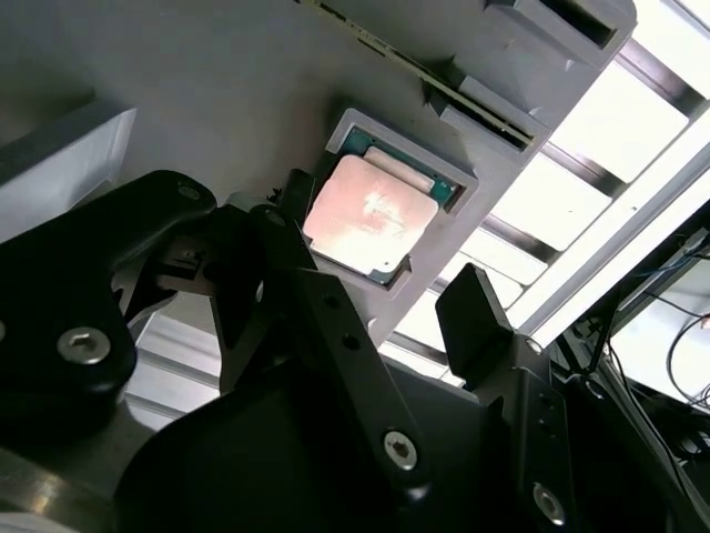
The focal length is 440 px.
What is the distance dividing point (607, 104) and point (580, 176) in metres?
0.030

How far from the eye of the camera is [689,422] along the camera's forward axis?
1.514m

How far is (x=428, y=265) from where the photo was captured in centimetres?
20.1

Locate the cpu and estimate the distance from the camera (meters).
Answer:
(371, 210), 0.168 meters

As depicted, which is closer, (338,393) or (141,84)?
(338,393)

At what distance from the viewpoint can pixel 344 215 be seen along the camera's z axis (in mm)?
170

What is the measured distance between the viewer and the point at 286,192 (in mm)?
133

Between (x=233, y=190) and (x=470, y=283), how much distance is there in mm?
101

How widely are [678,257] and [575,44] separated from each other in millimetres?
1002

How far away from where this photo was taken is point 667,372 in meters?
1.274

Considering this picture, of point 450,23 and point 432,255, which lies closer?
point 450,23

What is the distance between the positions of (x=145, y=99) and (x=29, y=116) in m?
0.046

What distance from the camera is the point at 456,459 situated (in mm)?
73

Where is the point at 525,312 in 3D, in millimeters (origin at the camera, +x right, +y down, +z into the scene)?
(89, 25, 226)

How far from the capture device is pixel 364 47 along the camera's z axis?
0.493ft

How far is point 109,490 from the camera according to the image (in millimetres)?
54

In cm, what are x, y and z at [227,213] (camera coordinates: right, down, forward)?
(-3.1, -1.3, 11.0)

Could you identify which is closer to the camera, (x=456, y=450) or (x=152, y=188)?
(x=456, y=450)
